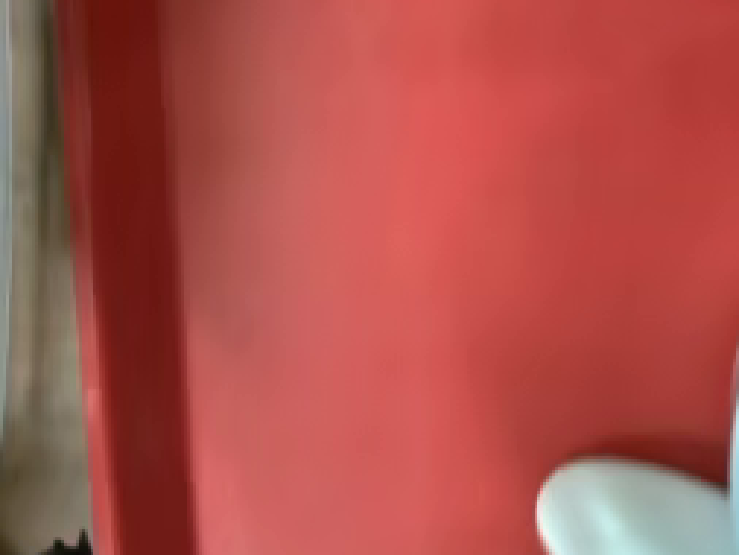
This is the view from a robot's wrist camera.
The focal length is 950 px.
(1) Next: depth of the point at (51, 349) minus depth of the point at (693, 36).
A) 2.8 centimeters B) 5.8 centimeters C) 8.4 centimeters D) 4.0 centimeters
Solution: A
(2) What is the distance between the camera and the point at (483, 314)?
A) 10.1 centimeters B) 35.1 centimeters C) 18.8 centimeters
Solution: C
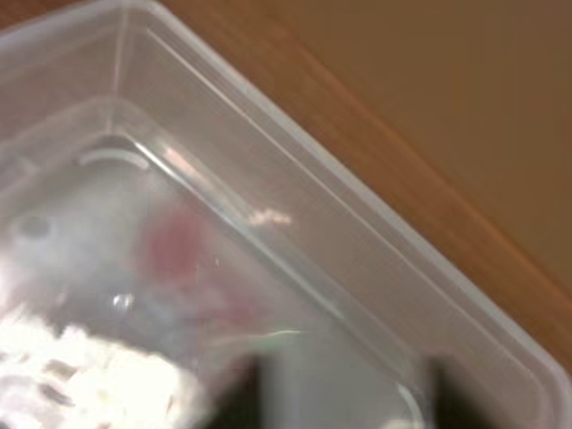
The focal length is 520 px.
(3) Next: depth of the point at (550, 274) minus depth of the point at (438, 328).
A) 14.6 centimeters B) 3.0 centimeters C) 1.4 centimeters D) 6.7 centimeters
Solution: A
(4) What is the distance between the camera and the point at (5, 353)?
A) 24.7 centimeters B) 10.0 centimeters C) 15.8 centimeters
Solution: A
